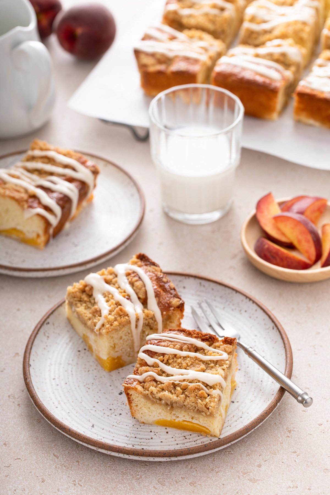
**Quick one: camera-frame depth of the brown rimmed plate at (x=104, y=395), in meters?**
About 0.601 meters.

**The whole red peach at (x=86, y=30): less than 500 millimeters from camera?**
No

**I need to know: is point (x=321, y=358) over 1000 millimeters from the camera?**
No

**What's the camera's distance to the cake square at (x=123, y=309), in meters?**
Looks like 0.612 meters.

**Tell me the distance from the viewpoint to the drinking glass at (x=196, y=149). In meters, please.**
0.733 meters from the camera.

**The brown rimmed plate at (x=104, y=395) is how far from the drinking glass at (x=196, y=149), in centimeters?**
Estimated: 24.6 centimeters.

